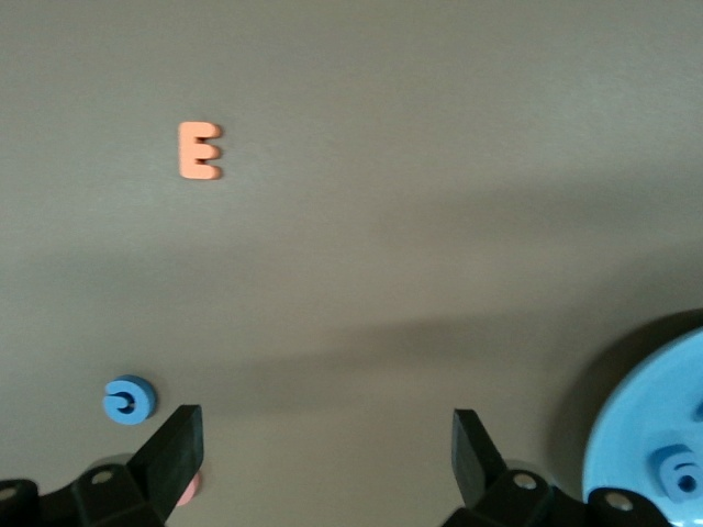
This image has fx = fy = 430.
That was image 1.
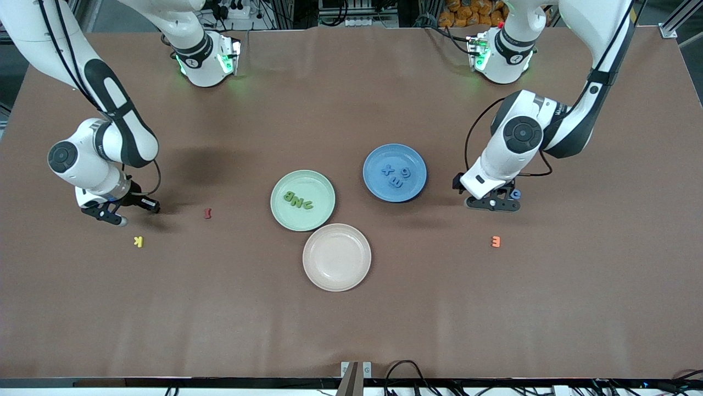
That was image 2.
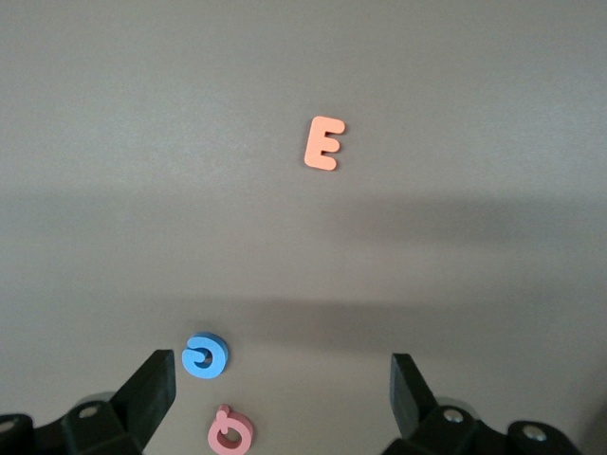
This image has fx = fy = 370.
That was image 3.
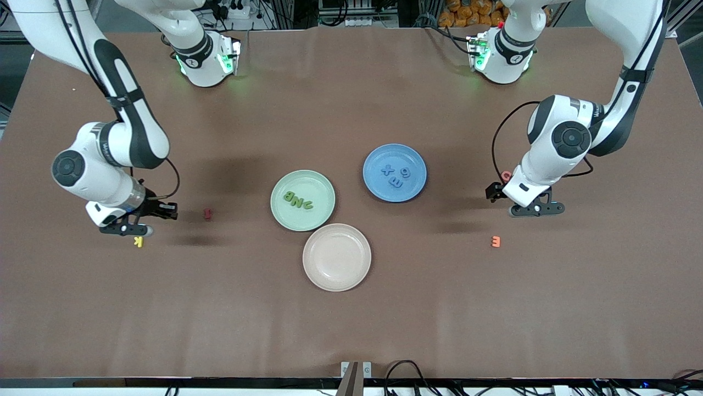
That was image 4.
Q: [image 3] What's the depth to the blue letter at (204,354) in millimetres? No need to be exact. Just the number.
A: 260
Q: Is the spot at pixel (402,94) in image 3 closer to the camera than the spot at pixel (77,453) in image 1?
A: Yes.
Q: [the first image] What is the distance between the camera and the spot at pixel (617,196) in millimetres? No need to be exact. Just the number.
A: 235
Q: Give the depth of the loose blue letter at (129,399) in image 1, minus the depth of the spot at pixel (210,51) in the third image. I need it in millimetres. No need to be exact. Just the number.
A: 43
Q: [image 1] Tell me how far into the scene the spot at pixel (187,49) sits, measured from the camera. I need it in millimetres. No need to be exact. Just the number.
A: 239
